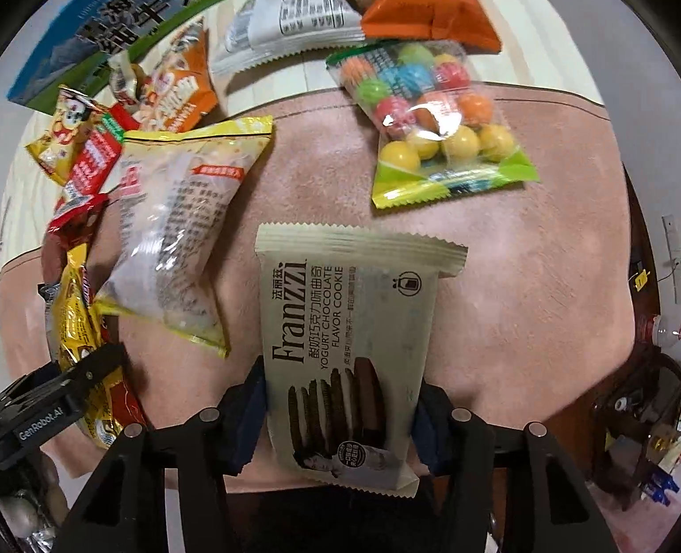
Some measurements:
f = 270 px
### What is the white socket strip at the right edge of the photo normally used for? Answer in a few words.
Plugging in electrical devices

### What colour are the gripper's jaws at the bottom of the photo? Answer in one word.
Black

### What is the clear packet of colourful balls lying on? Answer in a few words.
A pinkish cloth or mat

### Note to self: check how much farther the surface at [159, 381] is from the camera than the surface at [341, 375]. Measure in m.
0.06m

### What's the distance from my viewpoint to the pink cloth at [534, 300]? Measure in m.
0.12m

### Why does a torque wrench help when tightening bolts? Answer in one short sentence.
It lets you tighten a bolt to a set torque so it is neither too loose nor too tight.

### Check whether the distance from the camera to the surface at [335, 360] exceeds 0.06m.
yes

